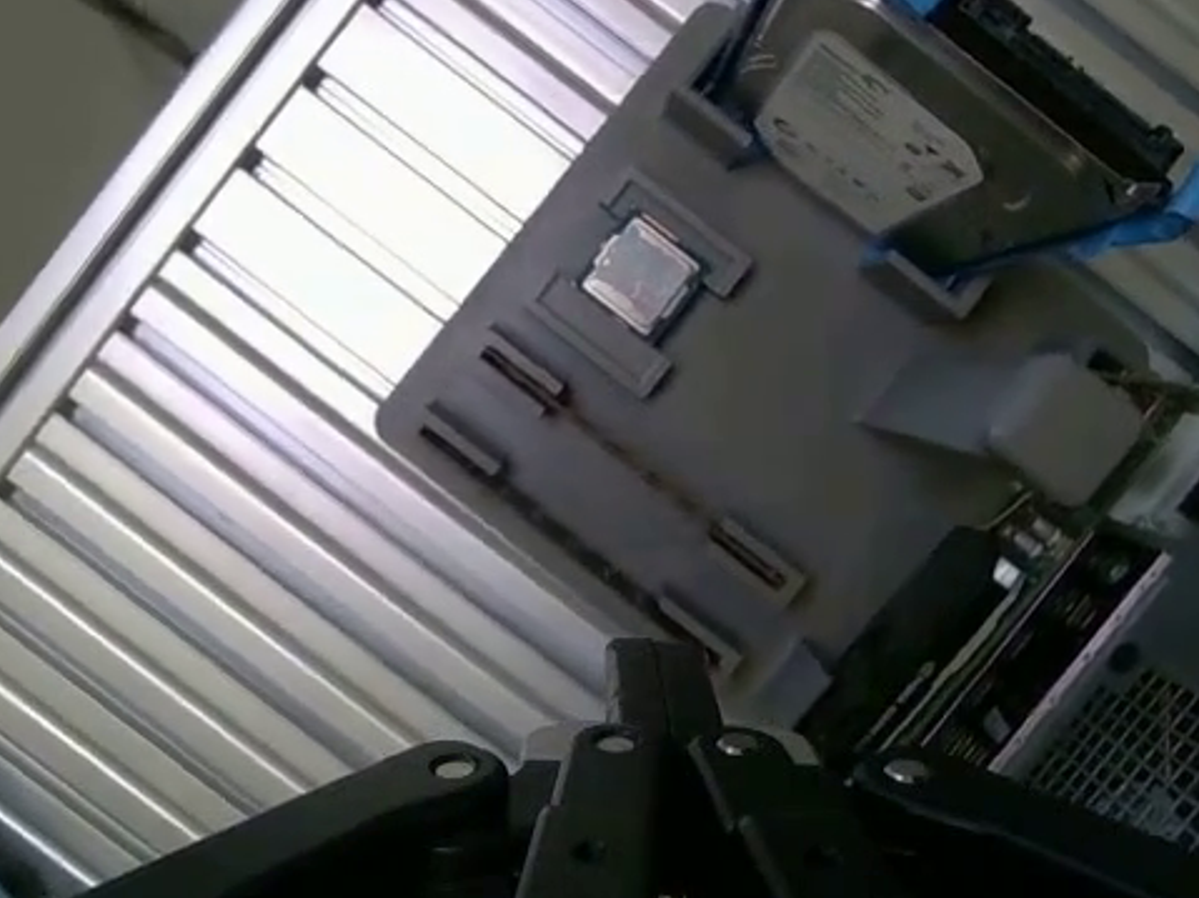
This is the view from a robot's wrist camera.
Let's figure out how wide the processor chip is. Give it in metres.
0.03m
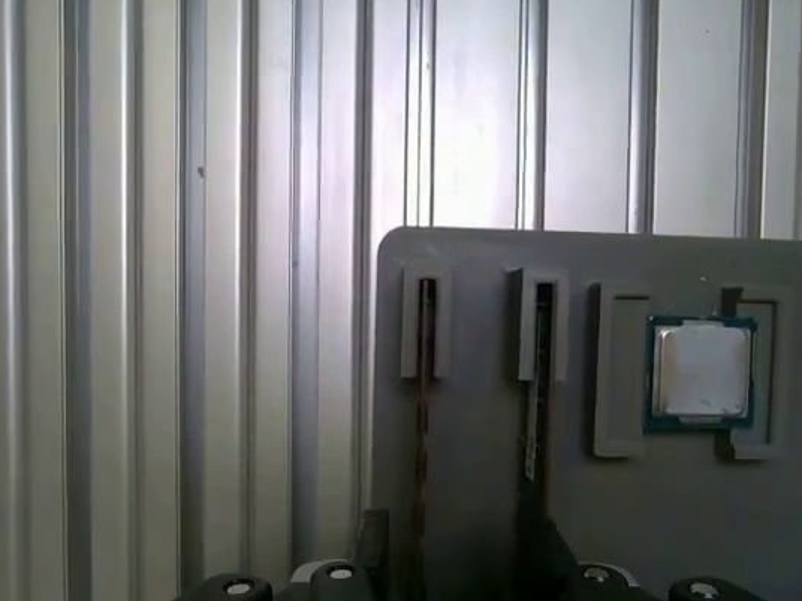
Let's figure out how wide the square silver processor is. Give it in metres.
0.03m
